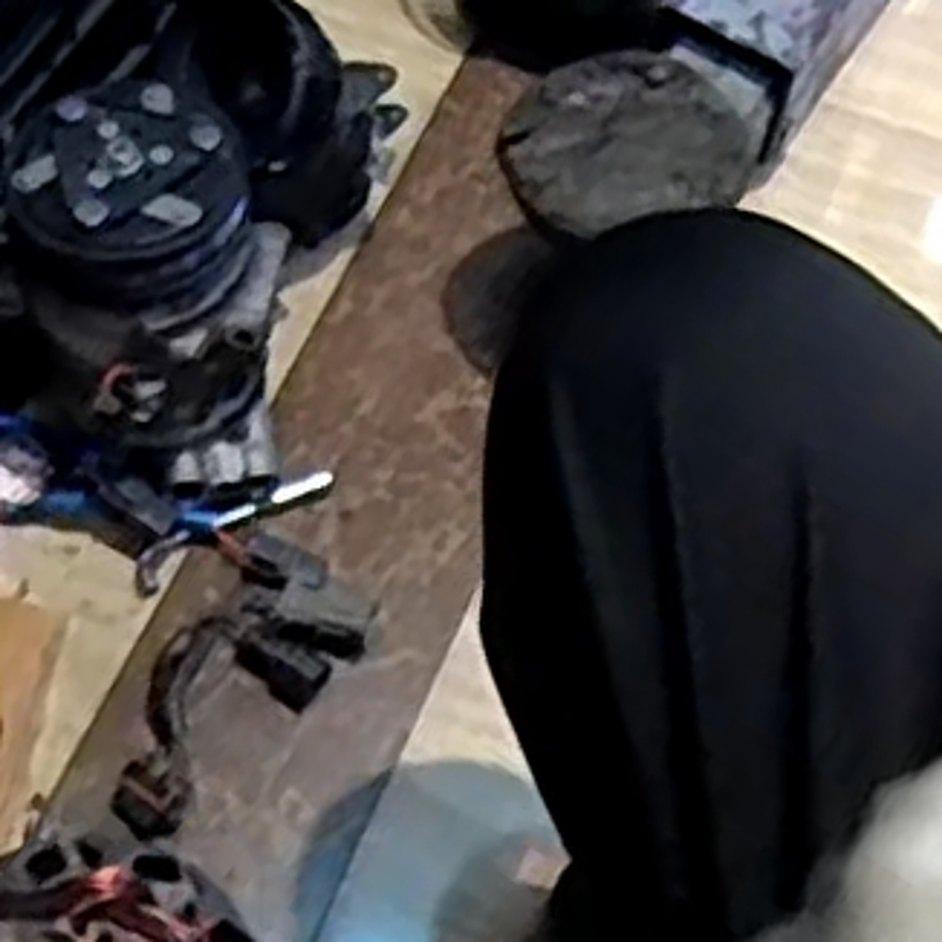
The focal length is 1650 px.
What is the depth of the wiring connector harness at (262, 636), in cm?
83.9
